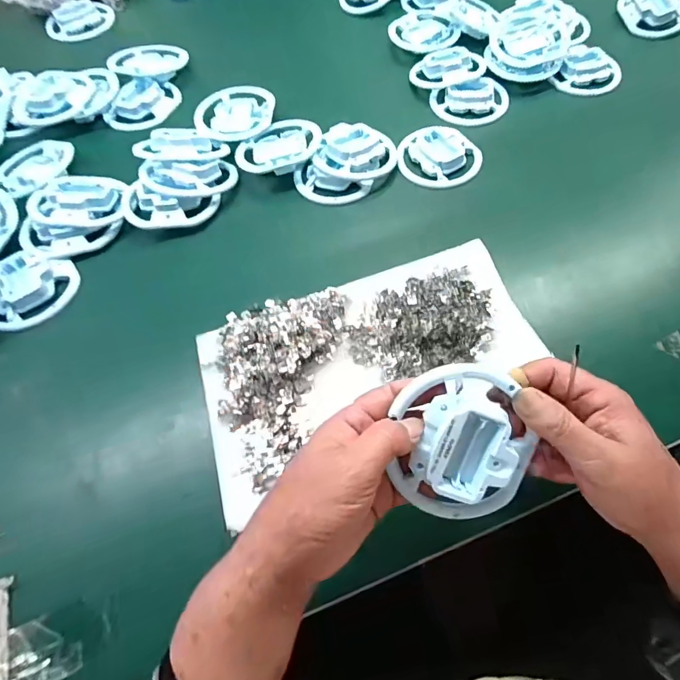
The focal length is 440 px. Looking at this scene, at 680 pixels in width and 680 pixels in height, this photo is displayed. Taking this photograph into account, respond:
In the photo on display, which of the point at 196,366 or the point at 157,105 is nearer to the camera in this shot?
the point at 196,366

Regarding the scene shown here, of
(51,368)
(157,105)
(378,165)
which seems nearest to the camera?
(51,368)

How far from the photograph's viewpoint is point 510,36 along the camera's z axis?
1.957 ft

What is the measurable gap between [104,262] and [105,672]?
374 mm

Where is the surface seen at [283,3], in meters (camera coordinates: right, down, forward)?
(-0.094, -0.590, 0.754)

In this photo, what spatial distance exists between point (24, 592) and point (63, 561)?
0.122ft

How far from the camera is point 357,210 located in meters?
0.516

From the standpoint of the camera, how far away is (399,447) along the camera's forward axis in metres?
0.257

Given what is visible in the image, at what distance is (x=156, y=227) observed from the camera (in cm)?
51.4

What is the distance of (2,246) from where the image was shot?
0.531 metres

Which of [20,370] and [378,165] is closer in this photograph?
[20,370]

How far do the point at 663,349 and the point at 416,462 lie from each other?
0.287 metres

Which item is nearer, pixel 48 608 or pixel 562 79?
pixel 48 608

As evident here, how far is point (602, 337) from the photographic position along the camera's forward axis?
1.270 ft

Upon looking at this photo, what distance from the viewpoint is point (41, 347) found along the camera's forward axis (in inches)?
19.01

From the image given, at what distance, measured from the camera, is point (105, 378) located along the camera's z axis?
0.448 metres

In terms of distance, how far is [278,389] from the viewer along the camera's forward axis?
388 millimetres

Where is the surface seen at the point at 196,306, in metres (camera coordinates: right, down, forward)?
(-0.145, -0.036, 0.474)

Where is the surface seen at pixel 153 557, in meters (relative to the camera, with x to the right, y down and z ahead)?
(-0.140, 0.166, 0.366)

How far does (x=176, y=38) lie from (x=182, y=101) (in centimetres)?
18.1

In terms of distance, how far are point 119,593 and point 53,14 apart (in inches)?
35.14

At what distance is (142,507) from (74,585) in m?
0.067

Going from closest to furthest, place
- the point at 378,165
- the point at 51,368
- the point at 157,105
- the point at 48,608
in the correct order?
the point at 48,608
the point at 51,368
the point at 378,165
the point at 157,105
